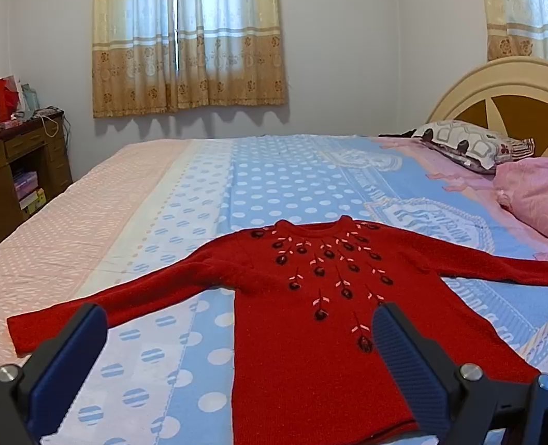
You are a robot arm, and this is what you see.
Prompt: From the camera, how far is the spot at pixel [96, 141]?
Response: Approx. 2.28 meters.

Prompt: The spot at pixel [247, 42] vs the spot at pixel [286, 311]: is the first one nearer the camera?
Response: Nope.

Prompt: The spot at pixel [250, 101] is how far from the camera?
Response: Approx. 2.25 meters.

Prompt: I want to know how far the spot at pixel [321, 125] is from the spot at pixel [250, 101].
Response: Approx. 0.60 meters.

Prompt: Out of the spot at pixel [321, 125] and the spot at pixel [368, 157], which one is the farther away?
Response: The spot at pixel [321, 125].

